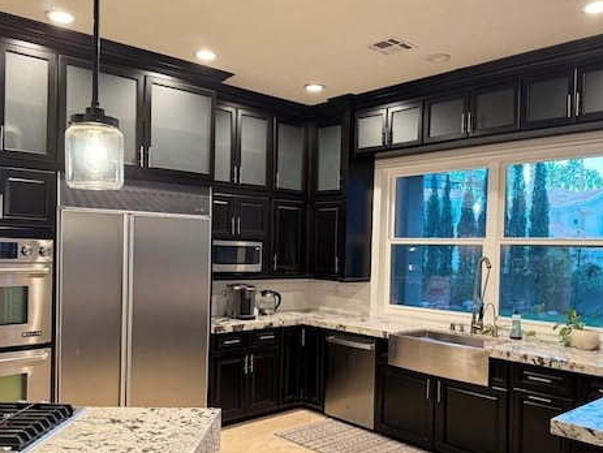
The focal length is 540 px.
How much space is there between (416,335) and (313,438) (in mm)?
1136

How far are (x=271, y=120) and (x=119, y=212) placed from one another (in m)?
1.80

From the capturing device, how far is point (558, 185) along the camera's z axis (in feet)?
13.0

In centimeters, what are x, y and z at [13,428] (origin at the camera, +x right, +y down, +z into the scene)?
(-79, 55, 149)

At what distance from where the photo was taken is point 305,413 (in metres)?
4.78

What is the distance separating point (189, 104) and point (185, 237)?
3.39 feet

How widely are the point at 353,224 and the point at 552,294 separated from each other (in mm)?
1816

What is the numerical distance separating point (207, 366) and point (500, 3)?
3.18 metres

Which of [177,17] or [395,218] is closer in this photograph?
[177,17]

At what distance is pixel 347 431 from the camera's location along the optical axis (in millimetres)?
4287

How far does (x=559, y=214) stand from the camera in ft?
12.9

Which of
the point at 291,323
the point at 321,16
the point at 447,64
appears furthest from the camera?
the point at 291,323

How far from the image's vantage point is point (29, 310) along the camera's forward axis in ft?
11.2

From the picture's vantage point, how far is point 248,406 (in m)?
4.48

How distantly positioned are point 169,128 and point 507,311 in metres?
2.96

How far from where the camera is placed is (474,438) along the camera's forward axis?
3.55 m

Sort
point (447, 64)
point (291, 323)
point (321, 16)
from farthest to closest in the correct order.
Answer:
point (291, 323)
point (447, 64)
point (321, 16)

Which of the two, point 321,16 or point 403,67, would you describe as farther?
point 403,67

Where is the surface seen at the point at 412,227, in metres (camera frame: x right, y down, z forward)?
(1.02, 0.01, 4.97)

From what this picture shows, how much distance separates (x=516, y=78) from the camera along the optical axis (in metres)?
3.74

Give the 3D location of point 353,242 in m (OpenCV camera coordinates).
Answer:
(0.48, 0.15, 4.97)

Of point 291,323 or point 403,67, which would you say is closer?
point 403,67

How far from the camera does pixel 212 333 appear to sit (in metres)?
4.26
